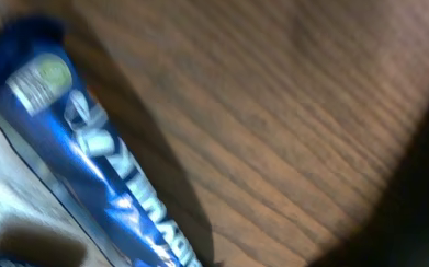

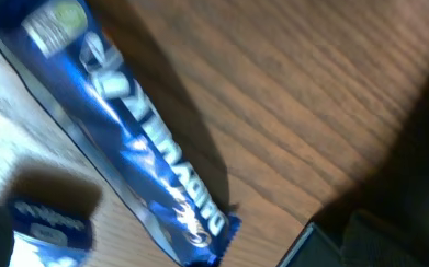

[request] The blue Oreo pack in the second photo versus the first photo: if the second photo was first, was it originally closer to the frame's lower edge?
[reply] no
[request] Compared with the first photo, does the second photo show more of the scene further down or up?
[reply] down
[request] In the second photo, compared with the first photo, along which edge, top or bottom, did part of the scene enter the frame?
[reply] bottom
